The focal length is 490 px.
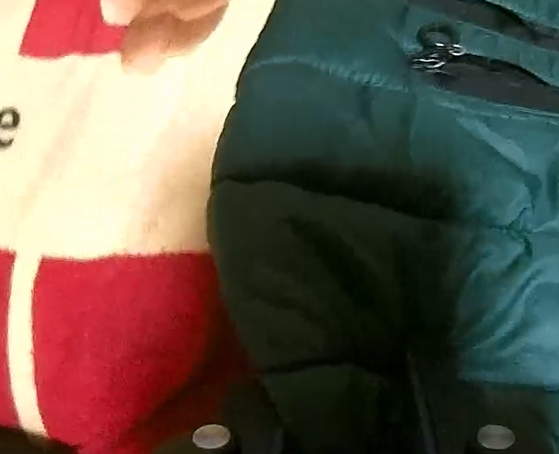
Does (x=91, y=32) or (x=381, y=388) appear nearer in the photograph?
(x=381, y=388)

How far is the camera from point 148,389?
0.127 metres

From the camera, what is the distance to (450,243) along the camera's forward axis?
4.60 inches

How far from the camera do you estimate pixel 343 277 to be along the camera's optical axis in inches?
4.37

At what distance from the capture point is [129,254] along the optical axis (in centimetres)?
14.3

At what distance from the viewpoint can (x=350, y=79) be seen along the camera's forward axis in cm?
13.6

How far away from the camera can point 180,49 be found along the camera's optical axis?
180mm

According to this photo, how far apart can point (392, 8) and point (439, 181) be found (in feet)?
0.234

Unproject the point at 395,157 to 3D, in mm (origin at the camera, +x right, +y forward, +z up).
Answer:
(30, 125, 18)

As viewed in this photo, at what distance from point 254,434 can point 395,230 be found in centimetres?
6.0

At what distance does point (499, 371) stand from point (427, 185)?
0.051 meters

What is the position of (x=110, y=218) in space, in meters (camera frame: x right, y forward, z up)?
(-0.054, 0.149, 0.003)

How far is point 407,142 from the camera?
12.8cm

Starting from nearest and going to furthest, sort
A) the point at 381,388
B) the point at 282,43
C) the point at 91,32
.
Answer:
1. the point at 381,388
2. the point at 282,43
3. the point at 91,32

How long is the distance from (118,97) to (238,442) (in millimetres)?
138

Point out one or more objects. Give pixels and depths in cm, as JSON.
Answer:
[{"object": "green jacket", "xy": [553, 205], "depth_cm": 12.0}]

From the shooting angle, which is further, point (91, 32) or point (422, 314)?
point (91, 32)

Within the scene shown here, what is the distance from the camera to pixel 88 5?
200 mm
